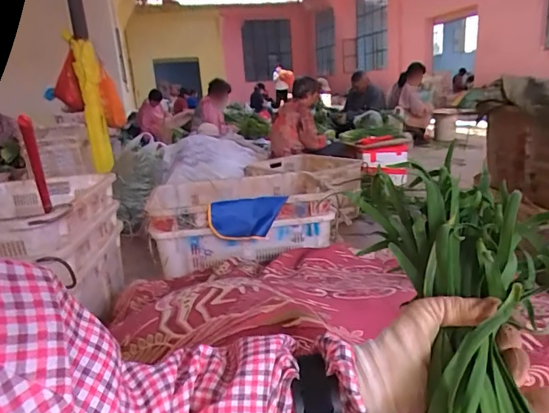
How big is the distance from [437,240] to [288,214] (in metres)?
1.09

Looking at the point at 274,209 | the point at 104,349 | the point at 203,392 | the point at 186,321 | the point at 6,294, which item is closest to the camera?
the point at 6,294

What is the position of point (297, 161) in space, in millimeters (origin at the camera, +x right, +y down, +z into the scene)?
(145, -281, 2658)

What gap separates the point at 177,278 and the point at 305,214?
19.10 inches

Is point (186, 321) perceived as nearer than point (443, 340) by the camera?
No

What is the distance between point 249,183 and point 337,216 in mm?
467

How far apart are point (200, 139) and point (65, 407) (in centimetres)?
267.2

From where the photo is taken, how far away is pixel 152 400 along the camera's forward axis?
1.025ft

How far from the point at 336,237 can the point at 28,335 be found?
1.47 meters

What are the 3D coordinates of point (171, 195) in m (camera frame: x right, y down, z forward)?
(-0.422, -0.045, 1.751)

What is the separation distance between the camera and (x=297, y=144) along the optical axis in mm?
2779

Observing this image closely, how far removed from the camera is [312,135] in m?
2.76

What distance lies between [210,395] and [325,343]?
10.1cm

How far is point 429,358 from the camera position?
0.35m

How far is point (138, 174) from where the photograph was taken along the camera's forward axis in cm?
237.4

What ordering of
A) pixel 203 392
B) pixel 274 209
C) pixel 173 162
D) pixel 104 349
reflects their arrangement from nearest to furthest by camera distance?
pixel 104 349 → pixel 203 392 → pixel 274 209 → pixel 173 162

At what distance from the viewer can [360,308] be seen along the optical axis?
897 millimetres

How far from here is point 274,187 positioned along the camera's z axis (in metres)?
1.83

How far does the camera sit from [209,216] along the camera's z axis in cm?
140.6

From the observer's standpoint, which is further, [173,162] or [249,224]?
[173,162]

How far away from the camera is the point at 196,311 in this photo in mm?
701

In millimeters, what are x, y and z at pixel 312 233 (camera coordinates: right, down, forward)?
(134, 97, 1517)
